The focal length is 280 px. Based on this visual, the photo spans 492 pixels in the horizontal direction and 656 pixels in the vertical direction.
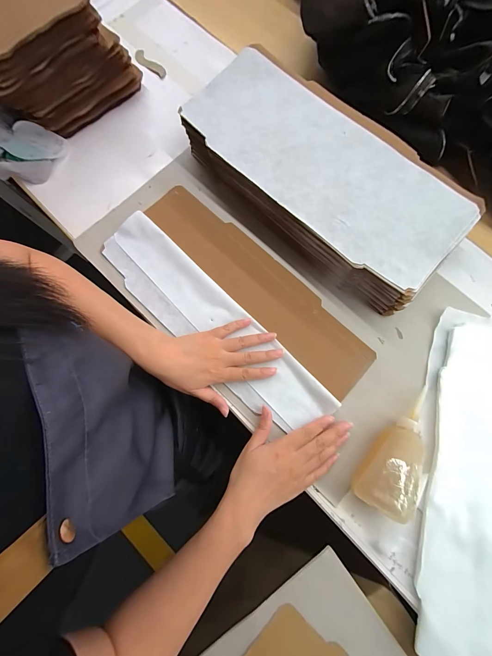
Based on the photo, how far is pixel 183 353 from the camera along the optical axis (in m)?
0.370

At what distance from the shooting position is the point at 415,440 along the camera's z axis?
34.5cm

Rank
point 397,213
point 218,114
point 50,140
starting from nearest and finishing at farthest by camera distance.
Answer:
point 397,213 < point 218,114 < point 50,140

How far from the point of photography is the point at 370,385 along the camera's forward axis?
39.9 centimetres

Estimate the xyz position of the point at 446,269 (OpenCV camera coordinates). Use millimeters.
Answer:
(310, -89, 427)

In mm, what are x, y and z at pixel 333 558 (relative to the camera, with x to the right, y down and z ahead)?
(119, 315, 379)

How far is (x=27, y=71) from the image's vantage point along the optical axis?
0.378m

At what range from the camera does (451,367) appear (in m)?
0.392

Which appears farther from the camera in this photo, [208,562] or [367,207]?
[367,207]

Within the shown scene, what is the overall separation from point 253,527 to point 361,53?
0.685 metres

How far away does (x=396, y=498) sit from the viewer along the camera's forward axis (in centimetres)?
31.5

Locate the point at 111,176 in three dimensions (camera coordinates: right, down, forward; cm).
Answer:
(-23.2, -26.2, 47.8)

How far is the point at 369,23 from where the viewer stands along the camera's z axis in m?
0.391

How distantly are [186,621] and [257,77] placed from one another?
0.720 meters

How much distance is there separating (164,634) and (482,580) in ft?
1.222

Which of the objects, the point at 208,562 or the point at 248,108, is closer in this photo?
the point at 208,562

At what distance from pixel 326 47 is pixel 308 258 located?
341 mm

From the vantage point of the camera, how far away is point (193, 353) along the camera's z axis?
374 mm

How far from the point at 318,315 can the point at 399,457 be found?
0.212 metres

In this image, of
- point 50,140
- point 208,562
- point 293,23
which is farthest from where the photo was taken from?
point 293,23

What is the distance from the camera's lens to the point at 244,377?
38.9 cm

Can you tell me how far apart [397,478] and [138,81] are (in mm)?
733

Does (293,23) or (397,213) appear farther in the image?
(293,23)
